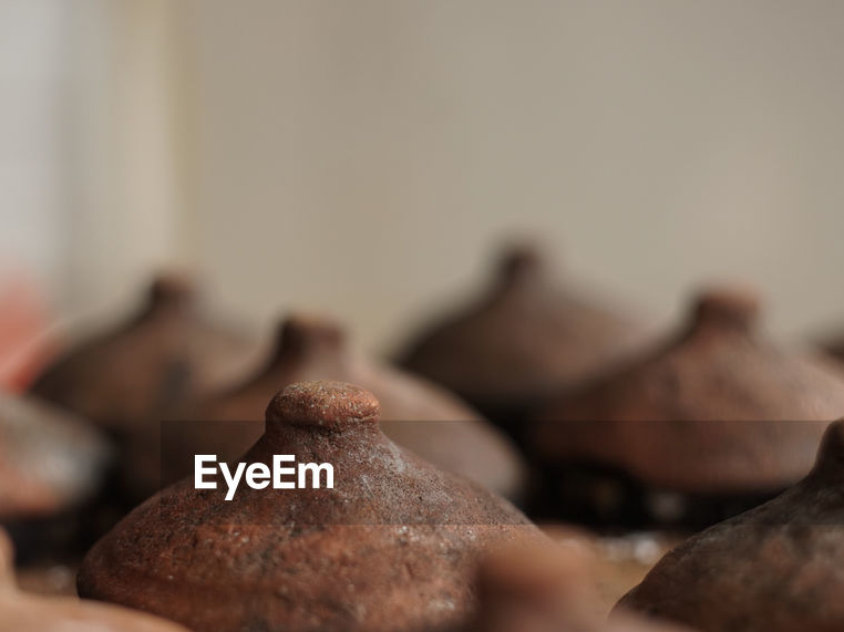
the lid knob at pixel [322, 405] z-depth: 0.978 meters
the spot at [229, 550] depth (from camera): 0.950 meters
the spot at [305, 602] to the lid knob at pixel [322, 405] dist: 0.089 meters
